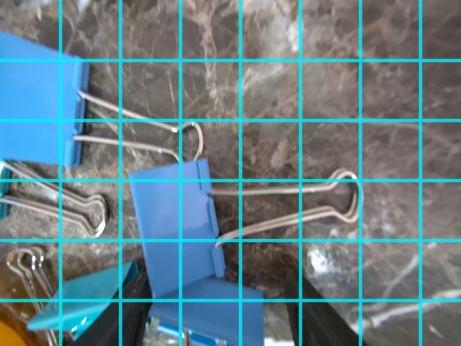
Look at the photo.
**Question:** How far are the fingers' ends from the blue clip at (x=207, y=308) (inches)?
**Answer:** 0.5

